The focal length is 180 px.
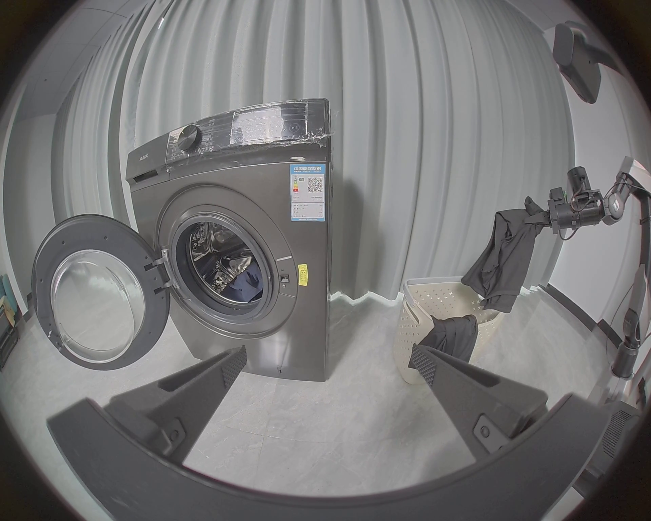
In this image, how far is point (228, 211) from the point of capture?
35.7 cm

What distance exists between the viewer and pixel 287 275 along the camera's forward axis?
1.331 ft

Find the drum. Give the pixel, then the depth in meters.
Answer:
[224,267], 0.767 meters

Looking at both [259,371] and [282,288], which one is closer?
[282,288]

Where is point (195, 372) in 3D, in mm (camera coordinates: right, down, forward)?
(-57, 49, 57)

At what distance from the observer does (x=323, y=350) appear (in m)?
0.50

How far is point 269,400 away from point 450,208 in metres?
1.29

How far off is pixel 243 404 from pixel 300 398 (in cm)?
21.3

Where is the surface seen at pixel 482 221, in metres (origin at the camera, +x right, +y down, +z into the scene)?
(0.975, -0.241, 0.849)

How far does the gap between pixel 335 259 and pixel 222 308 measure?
2.092ft

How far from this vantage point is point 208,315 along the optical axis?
48.8cm

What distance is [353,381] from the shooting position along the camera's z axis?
23.70 inches

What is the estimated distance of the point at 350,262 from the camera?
0.99m

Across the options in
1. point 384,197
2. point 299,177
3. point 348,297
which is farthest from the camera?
point 348,297

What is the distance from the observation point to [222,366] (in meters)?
0.07

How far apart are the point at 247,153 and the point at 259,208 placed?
113 mm

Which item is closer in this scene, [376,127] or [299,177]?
[299,177]

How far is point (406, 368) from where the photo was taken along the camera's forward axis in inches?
22.34
